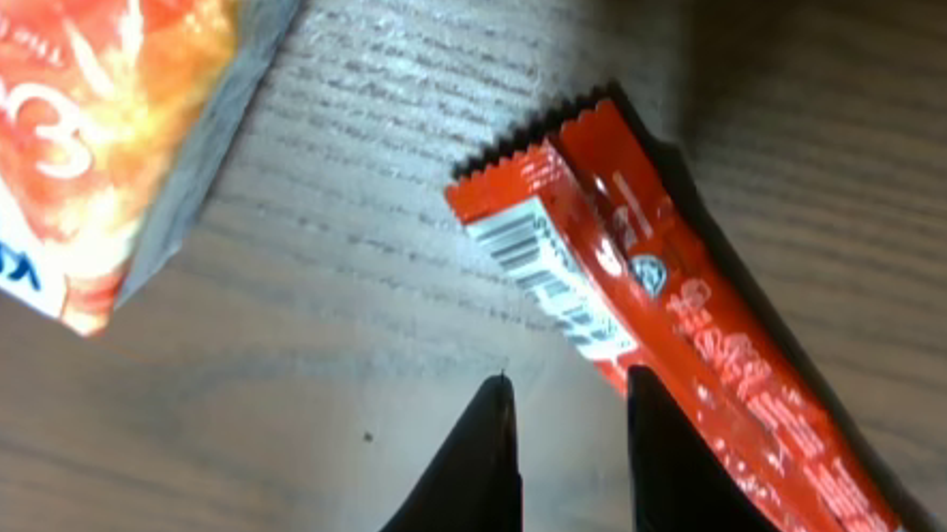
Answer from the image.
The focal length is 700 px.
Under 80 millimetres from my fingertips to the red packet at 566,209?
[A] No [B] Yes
[B]
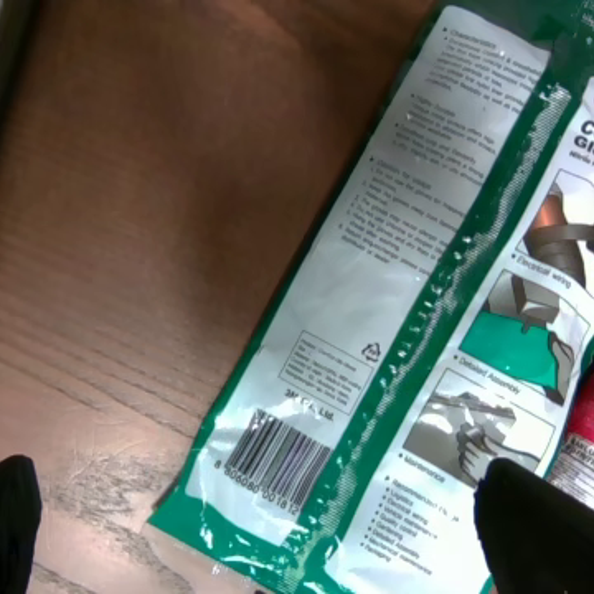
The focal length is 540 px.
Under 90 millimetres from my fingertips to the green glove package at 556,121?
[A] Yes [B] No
[B]
